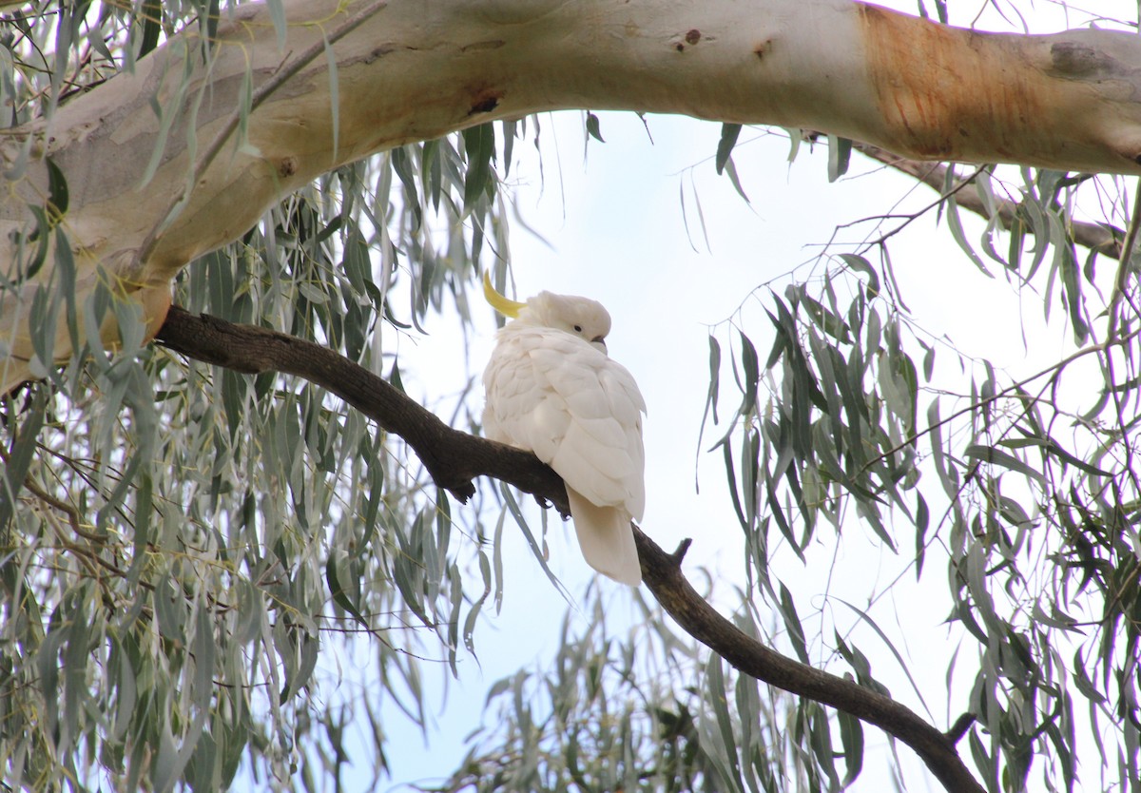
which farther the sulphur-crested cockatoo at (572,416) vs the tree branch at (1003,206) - The tree branch
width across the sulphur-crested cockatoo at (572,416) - 21.0 centimeters
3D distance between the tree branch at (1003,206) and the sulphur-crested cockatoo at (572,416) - 81.4 centimeters
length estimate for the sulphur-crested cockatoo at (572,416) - 47.2 centimeters
